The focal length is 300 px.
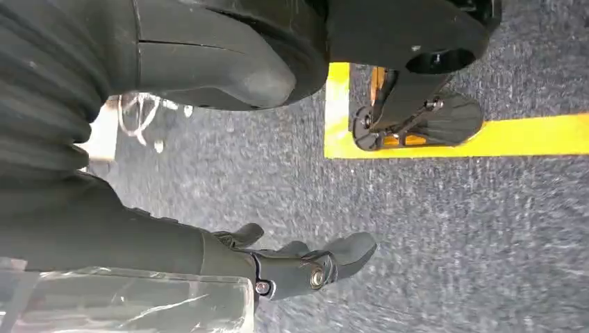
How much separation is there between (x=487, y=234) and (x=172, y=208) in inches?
39.11

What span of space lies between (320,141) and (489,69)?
0.377 meters

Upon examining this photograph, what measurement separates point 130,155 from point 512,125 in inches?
54.08

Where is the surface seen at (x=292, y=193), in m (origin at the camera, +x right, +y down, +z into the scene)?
(-0.006, 0.067, 0.797)

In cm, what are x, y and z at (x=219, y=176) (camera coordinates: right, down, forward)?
(-24.3, 2.6, 97.5)

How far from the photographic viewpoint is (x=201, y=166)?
40.79 inches

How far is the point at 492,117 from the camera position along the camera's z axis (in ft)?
1.755

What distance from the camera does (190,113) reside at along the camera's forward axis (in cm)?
109.1

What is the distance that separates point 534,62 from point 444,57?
394 mm

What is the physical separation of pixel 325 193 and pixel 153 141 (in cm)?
82.9

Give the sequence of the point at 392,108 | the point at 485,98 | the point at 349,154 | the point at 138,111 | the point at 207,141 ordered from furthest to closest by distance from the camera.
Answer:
1. the point at 138,111
2. the point at 207,141
3. the point at 349,154
4. the point at 485,98
5. the point at 392,108

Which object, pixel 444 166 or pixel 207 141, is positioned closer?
pixel 444 166

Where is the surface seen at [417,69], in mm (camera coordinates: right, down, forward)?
(104, -84, 254)

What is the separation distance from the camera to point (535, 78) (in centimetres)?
50.2

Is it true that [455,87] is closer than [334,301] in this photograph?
Yes

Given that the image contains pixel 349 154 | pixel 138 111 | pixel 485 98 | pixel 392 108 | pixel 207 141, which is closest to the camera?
pixel 392 108

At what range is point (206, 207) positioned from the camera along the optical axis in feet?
3.301

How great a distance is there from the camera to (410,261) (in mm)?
609

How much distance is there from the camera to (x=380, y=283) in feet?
2.110

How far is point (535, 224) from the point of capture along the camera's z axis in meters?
0.496

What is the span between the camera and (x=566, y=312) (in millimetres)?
470

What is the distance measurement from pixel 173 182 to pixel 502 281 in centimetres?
102.9
